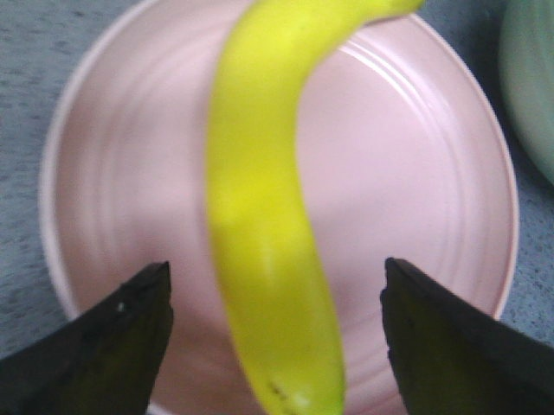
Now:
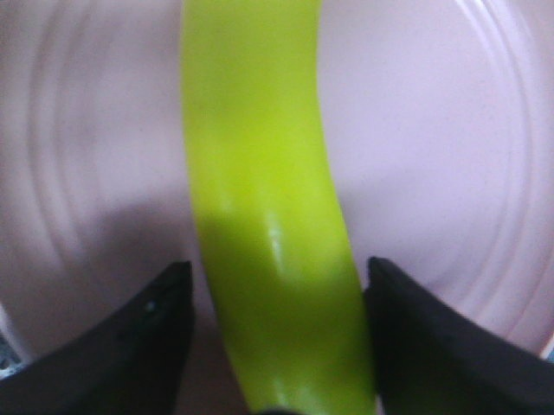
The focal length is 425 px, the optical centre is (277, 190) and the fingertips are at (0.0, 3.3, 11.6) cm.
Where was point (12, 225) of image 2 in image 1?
[72, 222]
